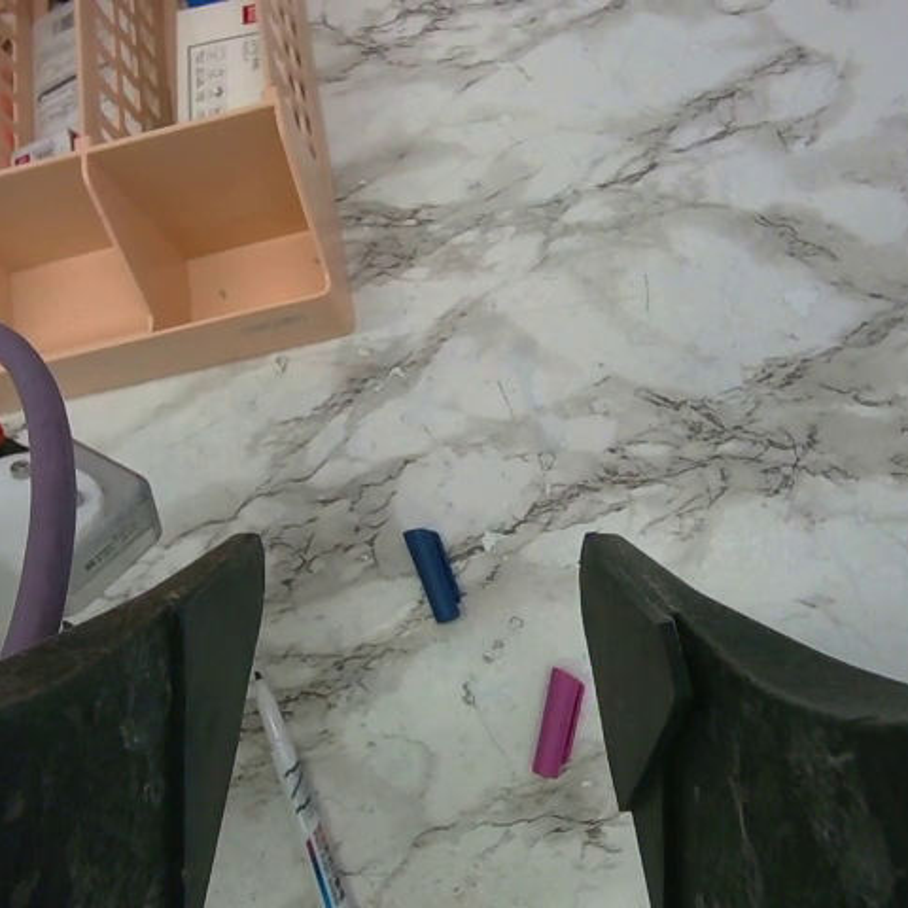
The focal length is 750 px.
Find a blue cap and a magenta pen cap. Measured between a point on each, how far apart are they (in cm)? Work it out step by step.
Blue cap: at (424, 543), depth ≈ 32.0 cm
Magenta pen cap: at (562, 700), depth ≈ 29.9 cm
Offset in the image plane ≈ 8.3 cm
Depth offset = 32.0 - 29.9 = 2.1 cm
Distance = √(offset in the image plane² + depth offset²) = √(8.3² + 2.1²) = 8.6 cm
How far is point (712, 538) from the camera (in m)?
0.32
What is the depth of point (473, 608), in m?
0.32
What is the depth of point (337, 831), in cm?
30.4
